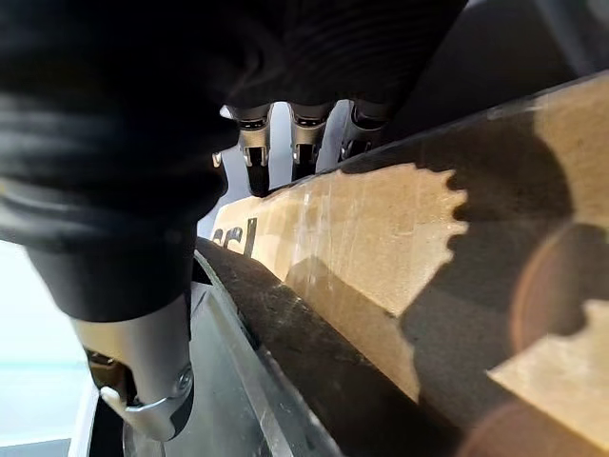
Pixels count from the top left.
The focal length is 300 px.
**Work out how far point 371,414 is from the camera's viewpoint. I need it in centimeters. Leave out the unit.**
6.4

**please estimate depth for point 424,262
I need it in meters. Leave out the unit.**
0.076

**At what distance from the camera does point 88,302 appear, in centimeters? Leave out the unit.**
6.0

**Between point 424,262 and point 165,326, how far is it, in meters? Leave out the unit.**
0.067

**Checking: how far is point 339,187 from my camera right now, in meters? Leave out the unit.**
0.117

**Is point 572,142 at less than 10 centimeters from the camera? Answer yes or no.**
Yes

